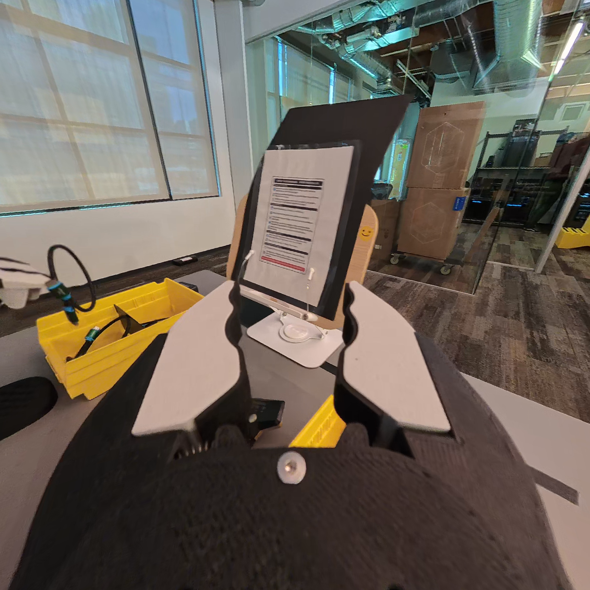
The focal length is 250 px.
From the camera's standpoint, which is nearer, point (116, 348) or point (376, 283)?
point (116, 348)

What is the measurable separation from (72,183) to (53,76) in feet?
2.65

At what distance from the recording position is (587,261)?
337.1 cm

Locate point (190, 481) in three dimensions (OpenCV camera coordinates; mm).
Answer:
(-20, 36, 48)

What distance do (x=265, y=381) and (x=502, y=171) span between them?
6.04 meters

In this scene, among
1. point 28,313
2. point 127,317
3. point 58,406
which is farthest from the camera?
point 28,313

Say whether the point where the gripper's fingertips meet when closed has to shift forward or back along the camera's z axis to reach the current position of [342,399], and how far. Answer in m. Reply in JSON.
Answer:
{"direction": "back", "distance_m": 0.072}

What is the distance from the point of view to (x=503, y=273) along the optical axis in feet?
9.79

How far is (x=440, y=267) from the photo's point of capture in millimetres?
3138

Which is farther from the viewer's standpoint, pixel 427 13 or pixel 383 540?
pixel 427 13

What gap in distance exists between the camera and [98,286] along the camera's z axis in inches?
101.27

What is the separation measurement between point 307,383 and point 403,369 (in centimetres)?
45.8

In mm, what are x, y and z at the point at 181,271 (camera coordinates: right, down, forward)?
(-1369, -280, 2984)

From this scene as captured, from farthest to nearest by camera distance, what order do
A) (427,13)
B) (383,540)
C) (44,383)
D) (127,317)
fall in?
1. (427,13)
2. (127,317)
3. (44,383)
4. (383,540)

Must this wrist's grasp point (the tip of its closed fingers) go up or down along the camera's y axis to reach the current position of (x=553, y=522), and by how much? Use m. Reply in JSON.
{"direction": "down", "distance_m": 0.293}

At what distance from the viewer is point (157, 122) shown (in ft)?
8.91

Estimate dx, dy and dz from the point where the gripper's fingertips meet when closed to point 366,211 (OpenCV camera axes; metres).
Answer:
(0.122, -0.134, 0.272)

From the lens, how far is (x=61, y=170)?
2.22m

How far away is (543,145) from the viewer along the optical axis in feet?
14.29

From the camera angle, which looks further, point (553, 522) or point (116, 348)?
point (116, 348)

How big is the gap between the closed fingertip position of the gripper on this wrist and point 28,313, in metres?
2.95

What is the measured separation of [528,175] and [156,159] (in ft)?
19.94

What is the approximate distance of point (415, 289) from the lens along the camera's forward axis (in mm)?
2574

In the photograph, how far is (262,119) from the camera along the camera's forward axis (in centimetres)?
331.6

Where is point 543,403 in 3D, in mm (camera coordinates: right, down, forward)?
(1328, 577, 1321)

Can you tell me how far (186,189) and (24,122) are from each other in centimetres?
141.6

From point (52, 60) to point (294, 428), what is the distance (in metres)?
3.32
